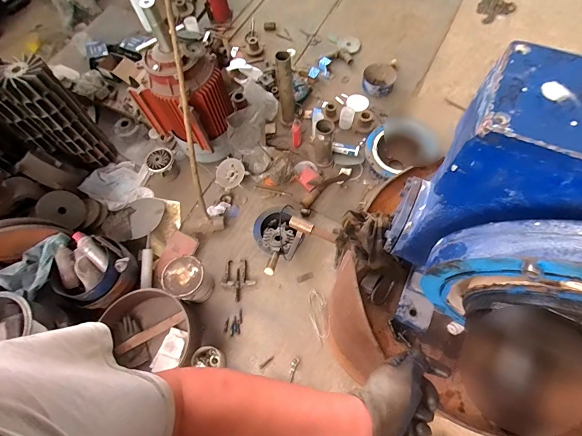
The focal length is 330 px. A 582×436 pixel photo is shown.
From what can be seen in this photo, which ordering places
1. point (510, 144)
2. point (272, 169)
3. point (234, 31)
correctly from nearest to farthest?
point (510, 144) → point (272, 169) → point (234, 31)

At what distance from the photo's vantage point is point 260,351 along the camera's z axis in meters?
1.46

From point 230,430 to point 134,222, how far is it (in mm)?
1469

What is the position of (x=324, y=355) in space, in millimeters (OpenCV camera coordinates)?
(145, 597, 1423)

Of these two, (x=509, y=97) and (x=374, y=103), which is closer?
(x=509, y=97)

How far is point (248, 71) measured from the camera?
2.01 metres

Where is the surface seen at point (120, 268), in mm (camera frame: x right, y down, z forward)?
(-739, 220, 1428)

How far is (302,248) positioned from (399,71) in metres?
1.41

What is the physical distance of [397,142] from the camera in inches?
71.13

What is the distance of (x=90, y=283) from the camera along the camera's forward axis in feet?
4.52

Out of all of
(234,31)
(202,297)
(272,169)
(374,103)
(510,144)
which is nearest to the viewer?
(510,144)

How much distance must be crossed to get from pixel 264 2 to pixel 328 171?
4.719ft

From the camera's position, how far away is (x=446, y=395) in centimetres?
57.0

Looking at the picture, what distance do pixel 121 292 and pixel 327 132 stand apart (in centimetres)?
120.9

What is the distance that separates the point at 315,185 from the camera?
5.696 ft

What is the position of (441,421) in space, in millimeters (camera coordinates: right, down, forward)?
(593, 805, 1297)

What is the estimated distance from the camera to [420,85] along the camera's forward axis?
2.08m

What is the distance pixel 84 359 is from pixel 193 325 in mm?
1297

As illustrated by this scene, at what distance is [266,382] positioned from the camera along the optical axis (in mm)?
398

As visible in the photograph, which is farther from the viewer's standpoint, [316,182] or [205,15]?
[205,15]

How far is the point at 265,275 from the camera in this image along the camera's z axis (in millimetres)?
1582

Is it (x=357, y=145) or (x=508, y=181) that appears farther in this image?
(x=357, y=145)

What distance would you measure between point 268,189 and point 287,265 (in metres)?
0.44
